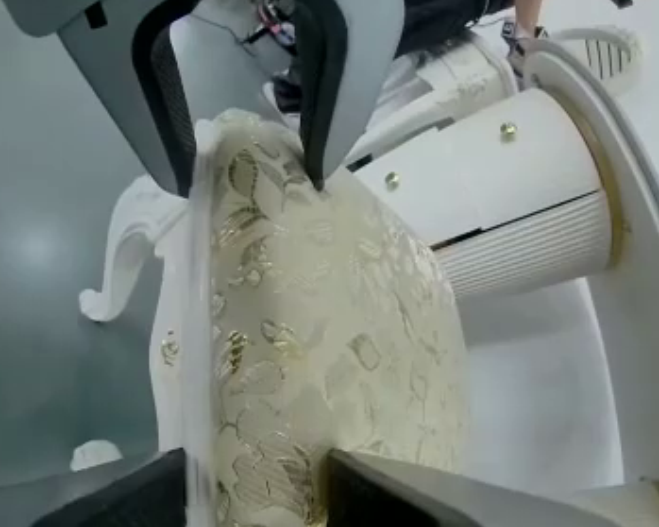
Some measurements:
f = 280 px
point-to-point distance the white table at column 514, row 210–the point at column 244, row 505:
53.2cm.
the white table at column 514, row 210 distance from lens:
45.5cm.
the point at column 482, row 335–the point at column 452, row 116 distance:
65.5cm.
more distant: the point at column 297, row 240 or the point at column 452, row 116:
The point at column 452, row 116.
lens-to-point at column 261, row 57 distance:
122.7cm.
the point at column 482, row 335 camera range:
87.2cm.
